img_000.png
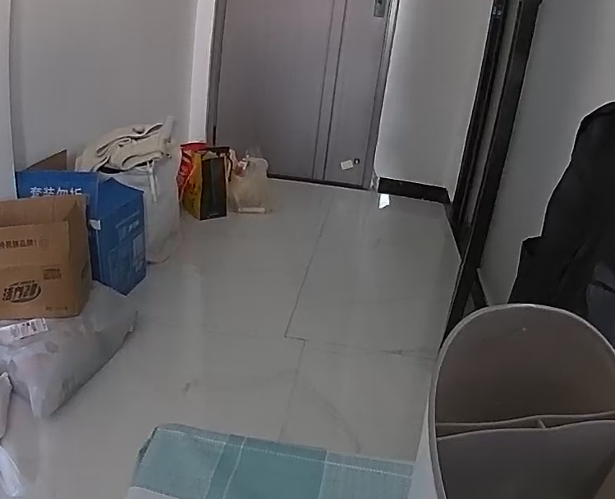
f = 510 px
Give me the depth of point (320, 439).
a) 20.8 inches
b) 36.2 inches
b) 36.2 inches
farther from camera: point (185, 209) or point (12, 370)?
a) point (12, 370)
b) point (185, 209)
b) point (185, 209)
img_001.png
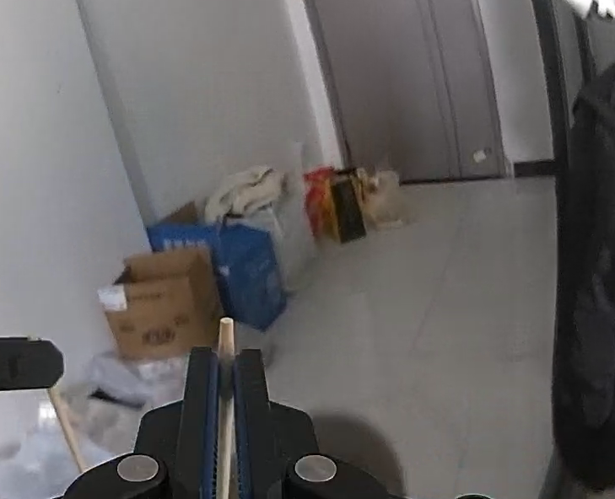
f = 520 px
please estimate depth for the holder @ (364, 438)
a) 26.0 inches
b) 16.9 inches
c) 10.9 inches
c) 10.9 inches
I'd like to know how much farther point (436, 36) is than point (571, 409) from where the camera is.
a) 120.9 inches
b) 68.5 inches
b) 68.5 inches
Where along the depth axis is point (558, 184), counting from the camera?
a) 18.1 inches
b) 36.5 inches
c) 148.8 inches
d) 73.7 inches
b) 36.5 inches
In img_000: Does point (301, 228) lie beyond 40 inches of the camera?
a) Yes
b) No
a) Yes
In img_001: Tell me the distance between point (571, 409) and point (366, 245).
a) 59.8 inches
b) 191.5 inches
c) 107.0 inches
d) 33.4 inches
a) 59.8 inches
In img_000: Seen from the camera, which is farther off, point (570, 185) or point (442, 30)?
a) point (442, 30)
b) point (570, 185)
a) point (442, 30)
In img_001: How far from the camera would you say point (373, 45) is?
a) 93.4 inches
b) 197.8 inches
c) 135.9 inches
a) 93.4 inches
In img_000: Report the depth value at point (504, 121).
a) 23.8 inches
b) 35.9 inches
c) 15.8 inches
b) 35.9 inches
